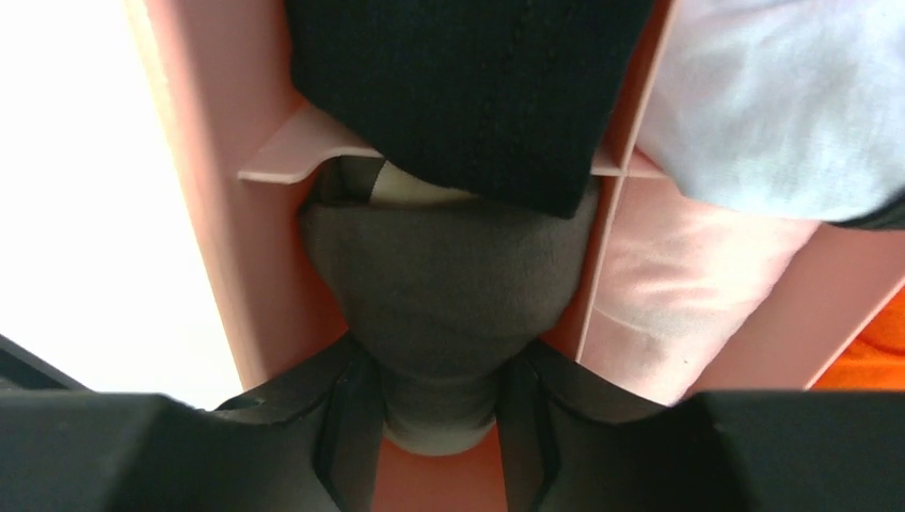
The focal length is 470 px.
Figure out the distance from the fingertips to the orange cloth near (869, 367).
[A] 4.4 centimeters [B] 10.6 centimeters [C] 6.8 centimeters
[B] 10.6 centimeters
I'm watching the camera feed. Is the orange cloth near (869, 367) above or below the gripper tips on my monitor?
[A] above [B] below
[B] below
